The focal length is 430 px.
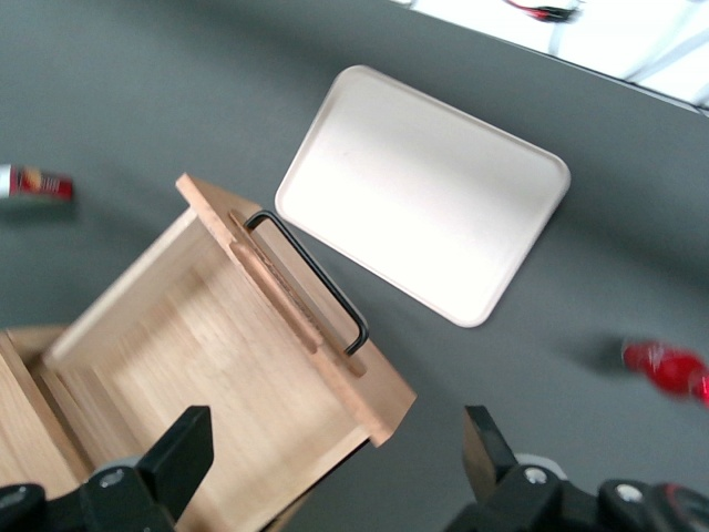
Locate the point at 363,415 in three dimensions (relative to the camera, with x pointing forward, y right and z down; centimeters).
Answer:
(34.2, 0.4, 11.9)

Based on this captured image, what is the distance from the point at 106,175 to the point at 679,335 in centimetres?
96.7

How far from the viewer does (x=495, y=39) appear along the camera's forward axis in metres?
0.62

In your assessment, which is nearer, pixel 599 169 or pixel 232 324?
pixel 232 324

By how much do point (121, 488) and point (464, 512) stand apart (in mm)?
74

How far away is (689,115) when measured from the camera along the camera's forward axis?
1.811ft

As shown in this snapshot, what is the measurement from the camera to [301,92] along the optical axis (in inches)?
27.58

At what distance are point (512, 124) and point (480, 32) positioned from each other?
0.15 meters

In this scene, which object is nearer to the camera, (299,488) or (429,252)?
(299,488)

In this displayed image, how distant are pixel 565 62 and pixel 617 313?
14.00 inches

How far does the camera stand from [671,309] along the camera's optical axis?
0.55 metres

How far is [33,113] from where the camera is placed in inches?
33.77

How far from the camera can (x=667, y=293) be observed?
55.4cm

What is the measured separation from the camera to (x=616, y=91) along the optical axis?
57.6cm

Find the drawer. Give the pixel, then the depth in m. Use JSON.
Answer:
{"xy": [209, 366], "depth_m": 0.481}

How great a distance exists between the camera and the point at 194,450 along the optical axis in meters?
0.13

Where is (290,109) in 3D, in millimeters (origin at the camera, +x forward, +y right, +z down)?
(705, -114, -261)

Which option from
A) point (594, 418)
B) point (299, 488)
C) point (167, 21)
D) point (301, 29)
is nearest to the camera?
point (299, 488)
